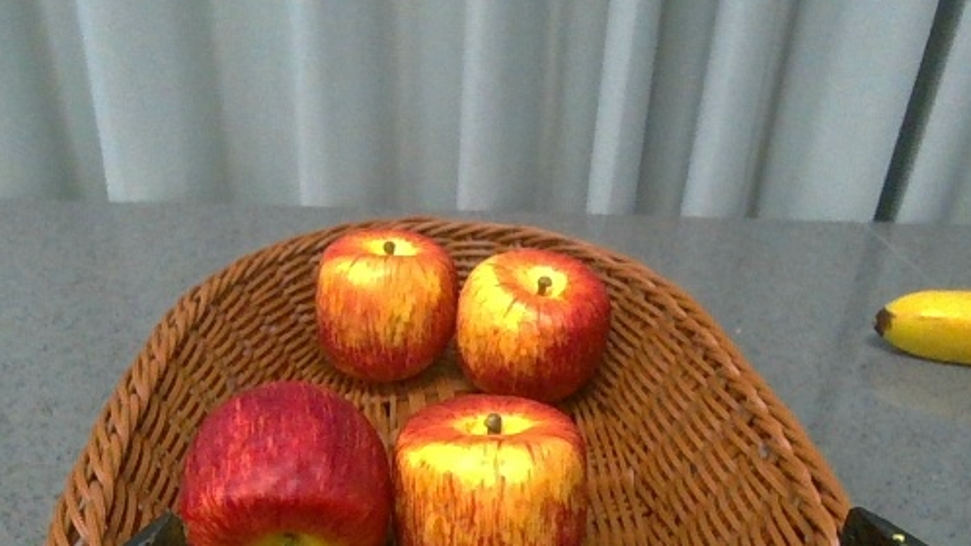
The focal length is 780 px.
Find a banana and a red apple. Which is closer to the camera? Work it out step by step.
Banana: pixel (952, 326), depth ~ 43.2 cm
Red apple: pixel (385, 299), depth ~ 35.5 cm
Comparison: 35.5 < 43.2
Closer: red apple
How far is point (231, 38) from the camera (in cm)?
63.7
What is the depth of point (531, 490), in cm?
23.8
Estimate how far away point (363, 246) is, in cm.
37.5
